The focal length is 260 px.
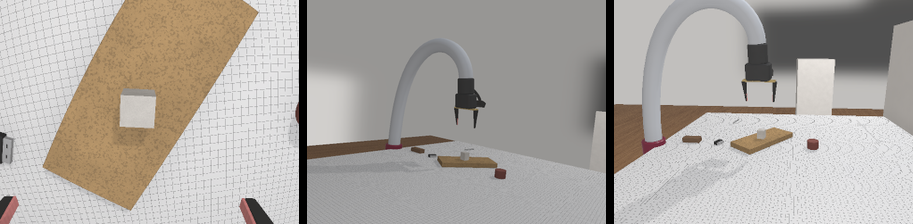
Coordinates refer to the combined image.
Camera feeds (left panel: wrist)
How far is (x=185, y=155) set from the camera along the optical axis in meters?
0.288

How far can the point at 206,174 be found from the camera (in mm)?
294

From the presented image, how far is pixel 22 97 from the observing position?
0.874ft

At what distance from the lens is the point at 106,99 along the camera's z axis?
24.8cm

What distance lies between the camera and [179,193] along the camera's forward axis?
0.300m

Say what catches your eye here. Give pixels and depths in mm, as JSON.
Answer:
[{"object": "box", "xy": [156, 54], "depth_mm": 239}, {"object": "plug", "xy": [1, 148], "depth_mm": 267}, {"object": "block", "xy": [137, 108], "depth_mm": 216}]

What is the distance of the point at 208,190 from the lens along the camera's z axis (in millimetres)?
300

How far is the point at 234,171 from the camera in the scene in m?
0.294
